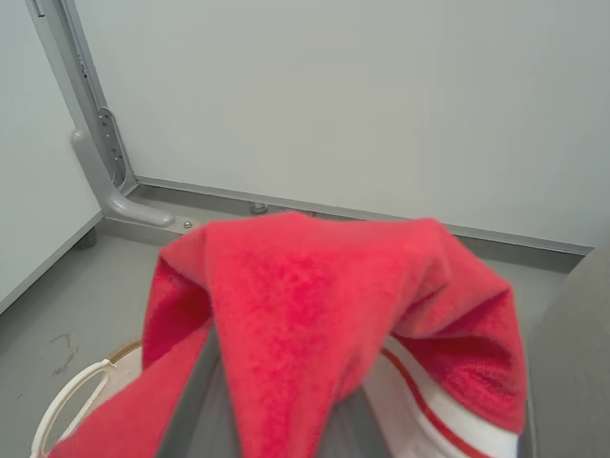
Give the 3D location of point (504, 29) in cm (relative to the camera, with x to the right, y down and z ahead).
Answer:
(24.7, -24.8, 50.7)

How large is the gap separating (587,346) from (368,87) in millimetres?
418

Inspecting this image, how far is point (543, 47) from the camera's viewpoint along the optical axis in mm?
509

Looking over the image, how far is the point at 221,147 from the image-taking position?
731 millimetres

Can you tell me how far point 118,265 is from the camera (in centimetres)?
73.8

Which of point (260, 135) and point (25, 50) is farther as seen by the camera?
point (260, 135)

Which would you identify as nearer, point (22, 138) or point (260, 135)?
point (22, 138)

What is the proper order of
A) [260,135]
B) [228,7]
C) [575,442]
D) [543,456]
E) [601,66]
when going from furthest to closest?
1. [260,135]
2. [228,7]
3. [601,66]
4. [543,456]
5. [575,442]

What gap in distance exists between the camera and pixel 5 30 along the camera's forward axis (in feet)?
1.598

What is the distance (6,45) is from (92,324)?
1.471ft

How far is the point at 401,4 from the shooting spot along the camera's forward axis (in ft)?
1.691

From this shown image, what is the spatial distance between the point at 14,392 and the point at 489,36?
83.0cm

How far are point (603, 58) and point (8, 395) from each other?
0.925m

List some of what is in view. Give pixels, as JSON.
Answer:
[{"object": "clothing", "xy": [307, 292]}, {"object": "basket", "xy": [66, 399]}, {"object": "white-striped cuff", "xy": [451, 428]}]

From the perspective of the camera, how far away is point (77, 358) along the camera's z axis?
58.2cm

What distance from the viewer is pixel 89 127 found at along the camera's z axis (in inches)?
28.09

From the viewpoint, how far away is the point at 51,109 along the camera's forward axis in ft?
1.912

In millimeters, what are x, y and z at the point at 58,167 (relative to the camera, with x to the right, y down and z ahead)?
(-416, -105, 617)
